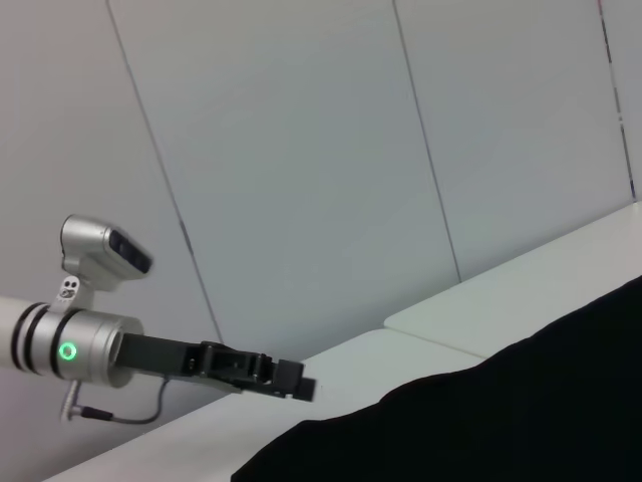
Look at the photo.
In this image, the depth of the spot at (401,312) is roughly 89.0 centimetres.
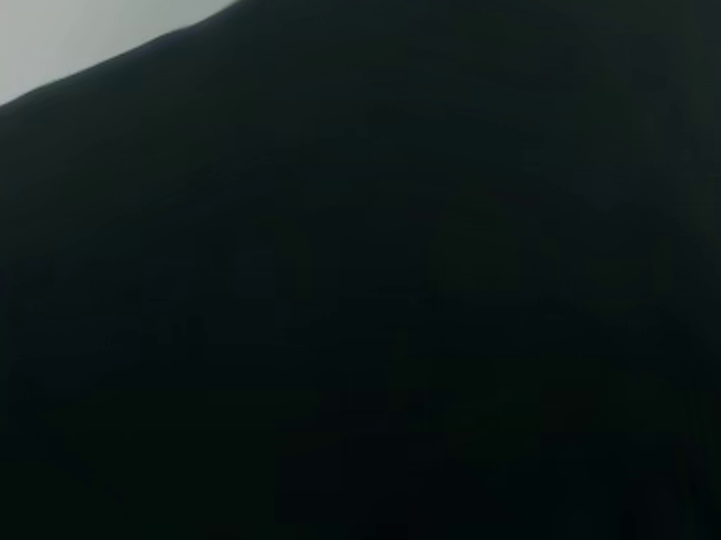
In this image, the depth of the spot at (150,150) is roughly 59.2 centimetres.
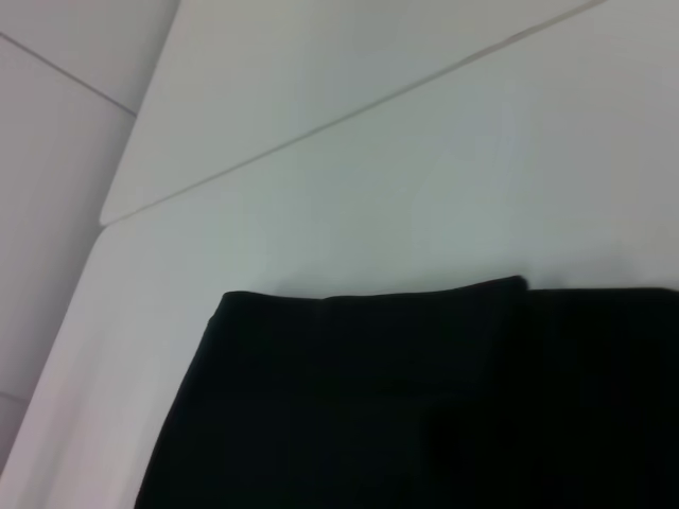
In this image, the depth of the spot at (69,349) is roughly 68.6 centimetres.
